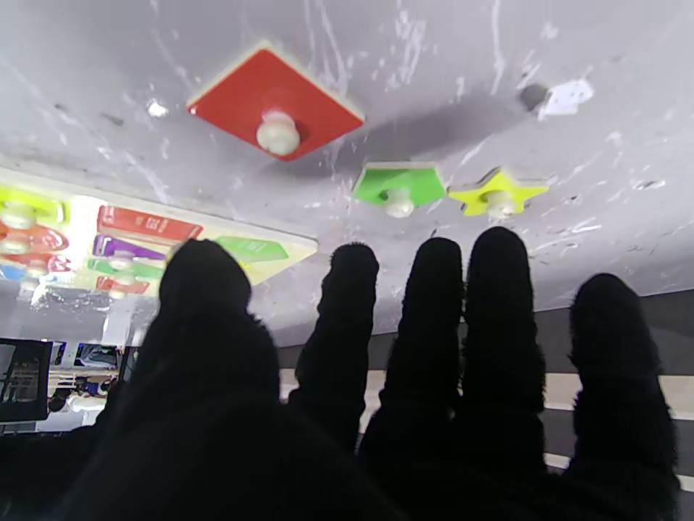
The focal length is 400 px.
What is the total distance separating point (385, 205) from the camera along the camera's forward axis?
0.601 ft

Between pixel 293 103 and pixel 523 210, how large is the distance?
0.133m

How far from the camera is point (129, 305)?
444 millimetres

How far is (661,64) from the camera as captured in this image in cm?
10.6

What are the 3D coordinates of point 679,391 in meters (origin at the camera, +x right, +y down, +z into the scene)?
(0.307, 0.121, 0.346)

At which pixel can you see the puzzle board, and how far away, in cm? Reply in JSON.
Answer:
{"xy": [76, 217], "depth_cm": 21.6}

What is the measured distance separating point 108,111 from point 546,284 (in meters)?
0.352

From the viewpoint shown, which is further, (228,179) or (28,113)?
(228,179)

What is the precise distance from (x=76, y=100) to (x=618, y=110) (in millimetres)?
179

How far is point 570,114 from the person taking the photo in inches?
5.06

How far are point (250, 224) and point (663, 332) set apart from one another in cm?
39.1

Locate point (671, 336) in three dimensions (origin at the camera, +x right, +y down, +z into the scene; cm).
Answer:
(30.7, 7.2, 35.5)

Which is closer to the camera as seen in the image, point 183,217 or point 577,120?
point 577,120

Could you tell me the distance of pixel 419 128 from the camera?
13.9 cm

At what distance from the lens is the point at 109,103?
133 mm

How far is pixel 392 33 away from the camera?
101mm

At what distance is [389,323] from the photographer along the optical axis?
590mm
